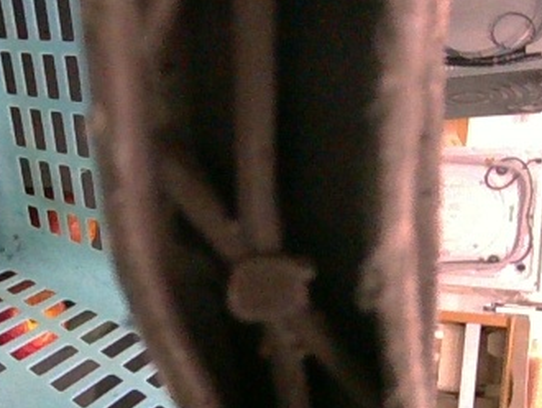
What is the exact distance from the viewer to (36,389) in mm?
262

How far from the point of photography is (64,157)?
316mm

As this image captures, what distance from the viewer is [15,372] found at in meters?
0.27

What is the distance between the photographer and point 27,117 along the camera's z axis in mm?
313

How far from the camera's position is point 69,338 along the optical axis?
29.2cm

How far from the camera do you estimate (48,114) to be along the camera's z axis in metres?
0.31

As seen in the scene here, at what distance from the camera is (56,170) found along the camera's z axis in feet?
1.05

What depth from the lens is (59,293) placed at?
323 mm

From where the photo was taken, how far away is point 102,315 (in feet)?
1.02
